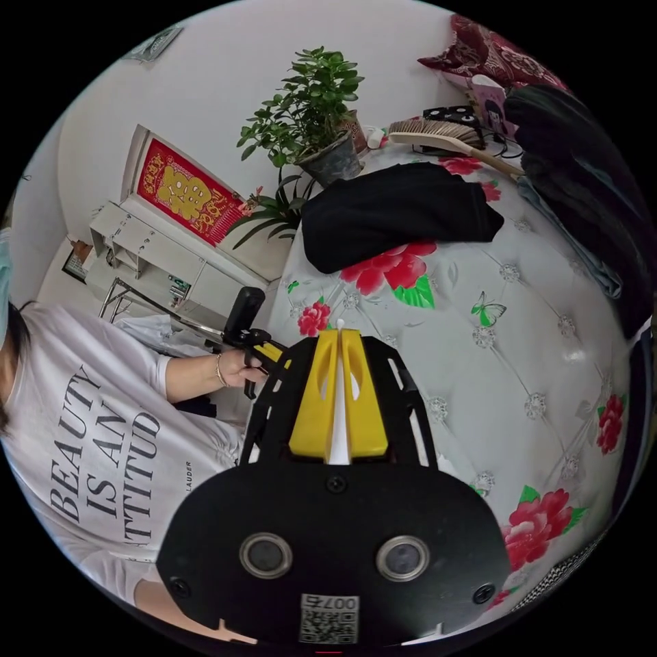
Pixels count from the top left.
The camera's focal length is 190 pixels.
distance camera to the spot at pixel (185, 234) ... 1.62 m
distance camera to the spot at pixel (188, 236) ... 1.65 m
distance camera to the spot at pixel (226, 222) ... 1.49 m
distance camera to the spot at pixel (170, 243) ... 1.57 m
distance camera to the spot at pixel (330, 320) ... 0.36 m
